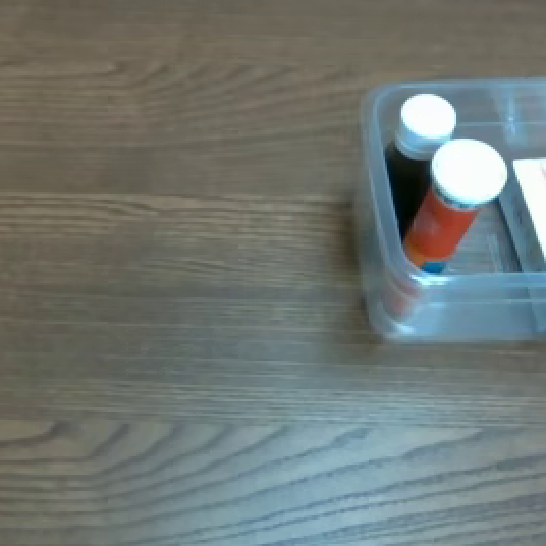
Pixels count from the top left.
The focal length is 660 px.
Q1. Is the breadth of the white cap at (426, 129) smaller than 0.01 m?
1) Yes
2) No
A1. 2

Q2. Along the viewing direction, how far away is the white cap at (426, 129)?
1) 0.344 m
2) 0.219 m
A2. 1

